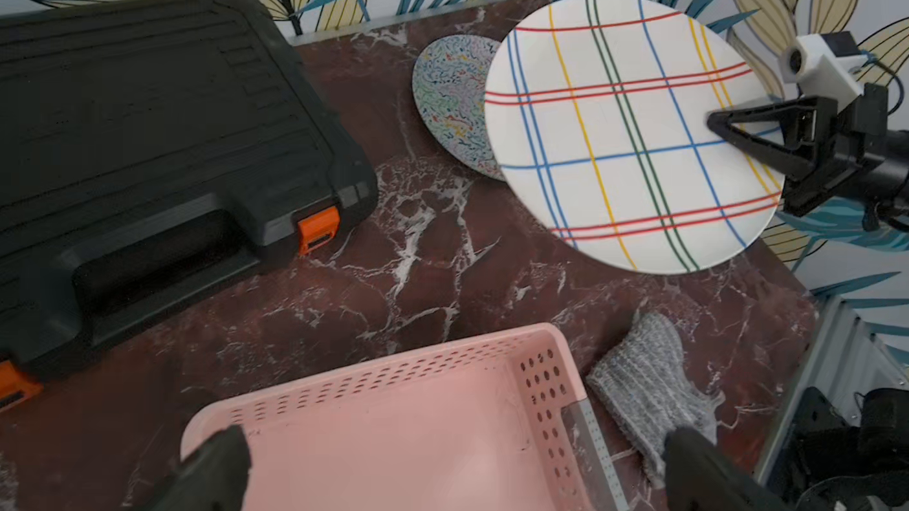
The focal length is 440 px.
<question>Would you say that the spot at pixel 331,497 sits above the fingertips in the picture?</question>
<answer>No.</answer>
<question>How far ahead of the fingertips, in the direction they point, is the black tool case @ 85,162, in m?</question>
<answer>Approx. 0.239 meters.</answer>
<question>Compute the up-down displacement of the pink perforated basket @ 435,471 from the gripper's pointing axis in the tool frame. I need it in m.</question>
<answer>0.279 meters down.</answer>
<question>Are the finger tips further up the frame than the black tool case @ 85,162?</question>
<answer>No.</answer>
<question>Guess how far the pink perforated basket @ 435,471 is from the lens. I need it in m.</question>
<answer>Approx. 0.377 meters.</answer>
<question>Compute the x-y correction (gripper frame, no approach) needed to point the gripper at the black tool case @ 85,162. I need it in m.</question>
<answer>0.274 meters to the left and 0.035 meters down.</answer>
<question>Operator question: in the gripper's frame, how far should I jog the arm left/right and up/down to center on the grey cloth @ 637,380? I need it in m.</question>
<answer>0.195 meters to the right and 0.279 meters down.</answer>
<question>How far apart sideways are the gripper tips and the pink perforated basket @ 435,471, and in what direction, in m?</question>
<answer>0.015 meters to the left.</answer>
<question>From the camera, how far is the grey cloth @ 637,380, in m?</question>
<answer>Approx. 0.460 meters.</answer>
